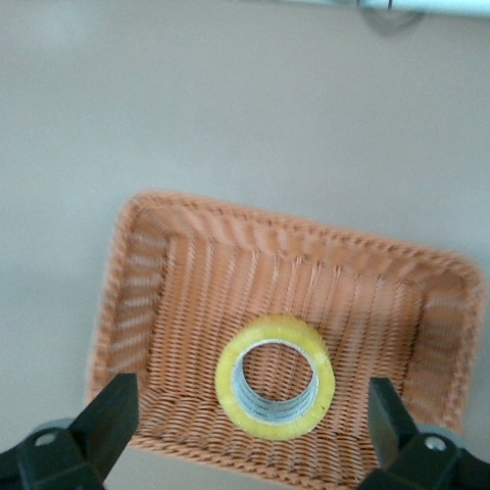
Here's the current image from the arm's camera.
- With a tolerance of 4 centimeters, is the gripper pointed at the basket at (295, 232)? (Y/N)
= N
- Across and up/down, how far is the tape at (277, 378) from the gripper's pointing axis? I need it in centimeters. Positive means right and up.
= (0.8, -10.1)
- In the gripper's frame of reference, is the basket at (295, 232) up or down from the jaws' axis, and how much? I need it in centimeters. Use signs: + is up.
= 6.0
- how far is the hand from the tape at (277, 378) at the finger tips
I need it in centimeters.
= 27.7
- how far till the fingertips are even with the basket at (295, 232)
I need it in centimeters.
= 20.8
